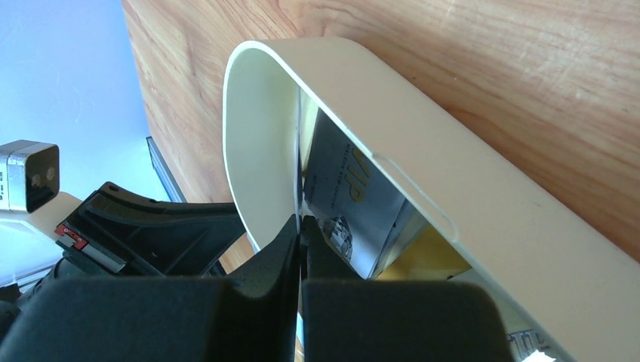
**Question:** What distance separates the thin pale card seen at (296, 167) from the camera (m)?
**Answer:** 0.181 metres

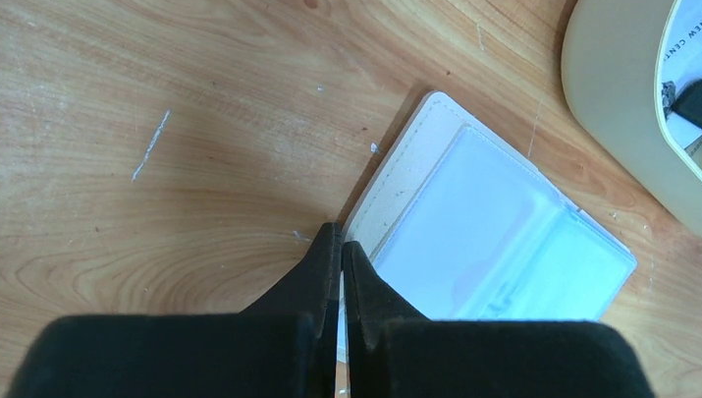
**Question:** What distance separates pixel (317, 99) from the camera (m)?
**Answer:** 0.135 metres

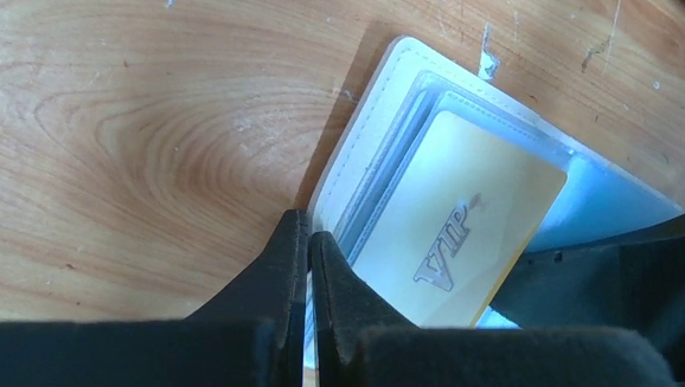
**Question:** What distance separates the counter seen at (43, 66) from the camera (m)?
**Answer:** 0.113 metres

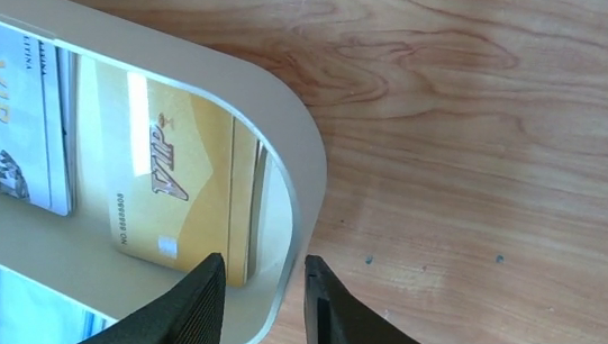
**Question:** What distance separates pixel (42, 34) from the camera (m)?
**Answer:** 0.136 metres

